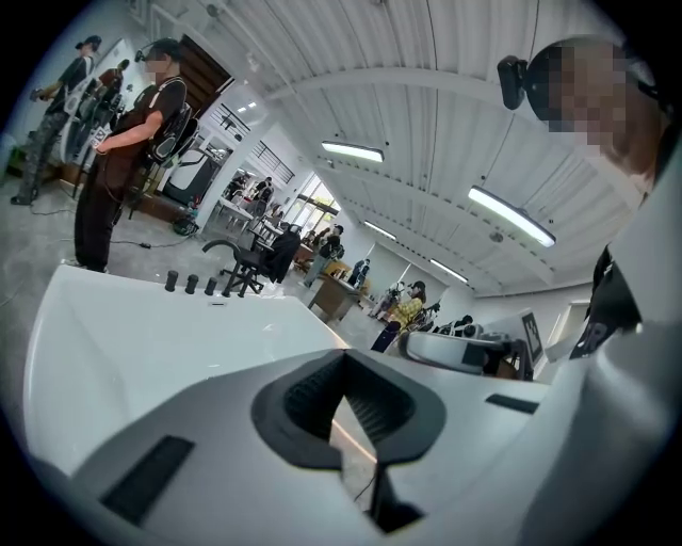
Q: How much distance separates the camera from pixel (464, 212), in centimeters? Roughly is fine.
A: 206 cm.
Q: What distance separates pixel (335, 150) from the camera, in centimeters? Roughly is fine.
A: The depth is 214 cm.
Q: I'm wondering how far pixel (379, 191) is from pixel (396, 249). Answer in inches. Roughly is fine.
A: Estimated: 68 in.
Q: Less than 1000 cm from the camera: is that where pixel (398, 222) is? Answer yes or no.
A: yes
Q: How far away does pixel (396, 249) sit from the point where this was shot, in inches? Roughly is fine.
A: Roughly 171 in.
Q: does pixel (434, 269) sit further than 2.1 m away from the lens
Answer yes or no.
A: yes
